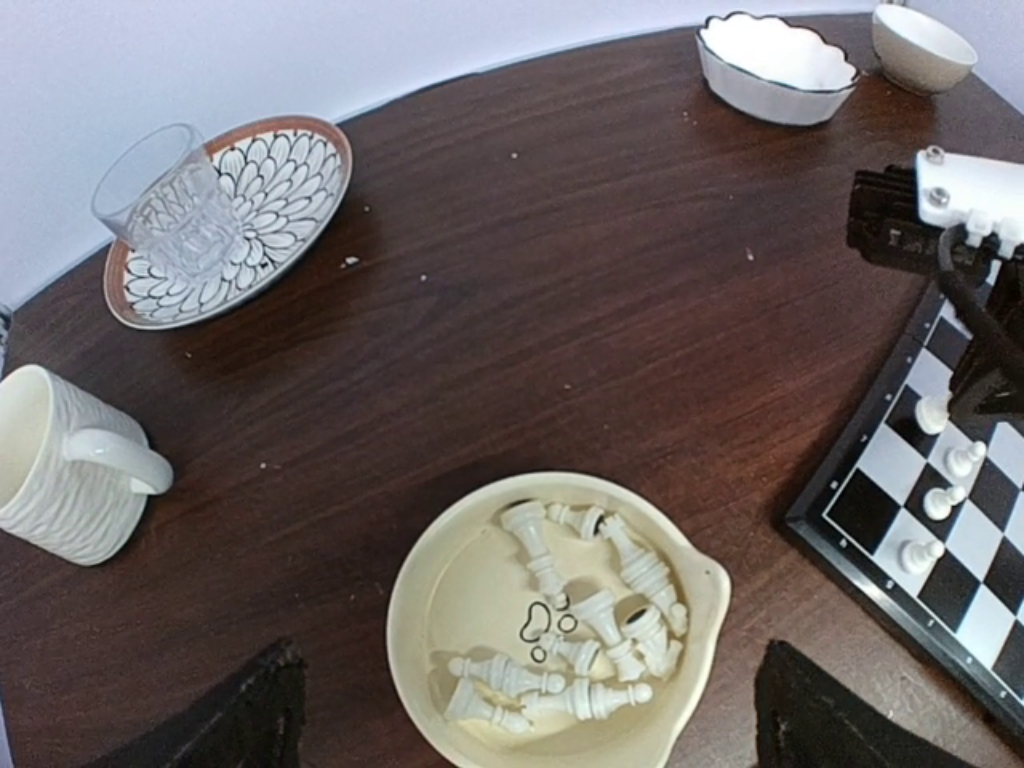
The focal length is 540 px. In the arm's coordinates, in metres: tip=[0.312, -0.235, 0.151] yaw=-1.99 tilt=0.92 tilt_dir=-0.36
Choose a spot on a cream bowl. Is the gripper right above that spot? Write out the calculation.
Cream bowl: pixel (464, 599)
Where the gripper would land: (553, 672)
Error right in the image ≈ -0.038 m
Error up in the image ≈ 0.031 m
Image right, in the arm's axes = (cos(yaw), sin(yaw)) = (cos(-1.99), sin(-1.99)) = (-0.407, -0.913)
Image up, in the arm's axes = (-sin(yaw), cos(yaw)) = (0.913, -0.407)
Move = error right * image right + error up * image up = -0.038 * (-0.407, -0.913) + 0.031 * (0.913, -0.407) = (0.044, 0.022) m
Goal = tip + move = (0.312, -0.235) + (0.044, 0.022) = (0.356, -0.213) m
Distance to move = sqrt(0.044^2 + 0.022^2) = 0.049 m
Lined up (within 0.02 m)? 0.049 >= 0.02, so no
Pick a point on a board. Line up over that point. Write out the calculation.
Board: pixel (957, 612)
Where the gripper would land: (553, 672)
Error right in the image ≈ 0.195 m
Error up in the image ≈ 0.004 m
Image right, in the arm's axes = (cos(yaw), sin(yaw)) = (cos(-1.99), sin(-1.99)) = (-0.407, -0.913)
Image up, in the arm's axes = (-sin(yaw), cos(yaw)) = (0.913, -0.407)
Move = error right * image right + error up * image up = 0.195 * (-0.407, -0.913) + 0.004 * (0.913, -0.407) = (-0.076, -0.180) m
Goal = tip + move = (0.312, -0.235) + (-0.076, -0.180) = (0.236, -0.415) m
Distance to move = sqrt((-0.076)^2 + (-0.180)^2) = 0.195 m
Lined up to begin with (within 0.02 m)? 0.195 >= 0.02, so no
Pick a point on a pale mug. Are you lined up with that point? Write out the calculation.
Pale mug: pixel (80, 468)
Where the gripper would land: (553, 672)
Error right in the image ≈ -0.240 m
Error up in the image ≈ 0.069 m
Image right, in the arm's axes = (cos(yaw), sin(yaw)) = (cos(-1.99), sin(-1.99)) = (-0.407, -0.913)
Image up, in the arm's axes = (-sin(yaw), cos(yaw)) = (0.913, -0.407)
Move = error right * image right + error up * image up = -0.240 * (-0.407, -0.913) + 0.069 * (0.913, -0.407) = (0.161, 0.191) m
Goal = tip + move = (0.312, -0.235) + (0.161, 0.191) = (0.473, -0.044) m
Distance to move = sqrt(0.161^2 + 0.191^2) = 0.250 m
Lined up (within 0.02 m)? 0.250 >= 0.02, so no
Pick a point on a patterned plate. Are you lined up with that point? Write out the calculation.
Patterned plate: pixel (282, 167)
Where the gripper would land: (553, 672)
Error right in the image ≈ -0.206 m
Error up in the image ≈ 0.335 m
Image right, in the arm's axes = (cos(yaw), sin(yaw)) = (cos(-1.99), sin(-1.99)) = (-0.407, -0.913)
Image up, in the arm's axes = (-sin(yaw), cos(yaw)) = (0.913, -0.407)
Move = error right * image right + error up * image up = -0.206 * (-0.407, -0.913) + 0.335 * (0.913, -0.407) = (0.390, 0.052) m
Goal = tip + move = (0.312, -0.235) + (0.390, 0.052) = (0.702, -0.183) m
Distance to move = sqrt(0.390^2 + 0.052^2) = 0.393 m
Lined up (within 0.02 m)? 0.393 >= 0.02, so no
